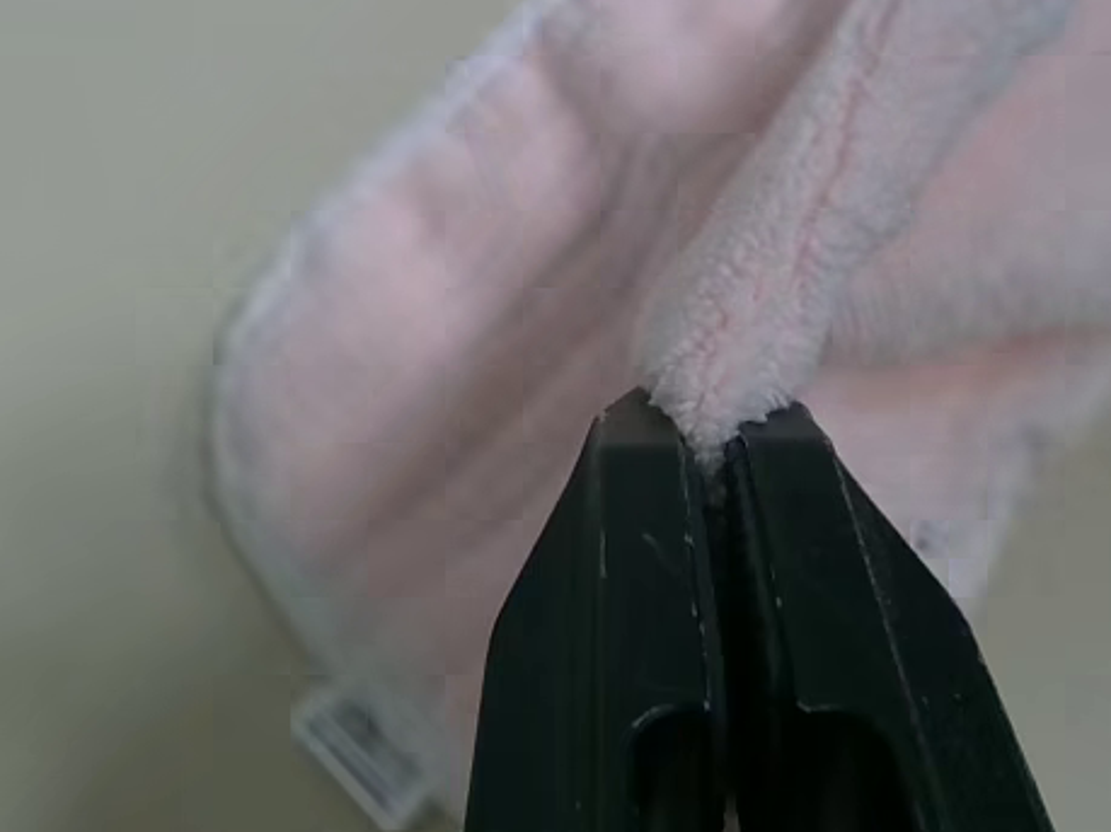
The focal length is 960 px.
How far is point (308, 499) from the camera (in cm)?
15.8
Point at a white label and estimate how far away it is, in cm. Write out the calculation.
Location: (354, 726)
Edge pixels: (321, 692), (427, 805)
Size in the image = sqrt((427 - 321)**2 + (805 - 692)**2) = 155 px
Physical size ~ 2.3 cm
Depth = focal length * physical size / size in the image = 960 * 2.3 / 155 = 14.2 cm
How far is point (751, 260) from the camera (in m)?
0.084
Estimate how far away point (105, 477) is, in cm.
16.3
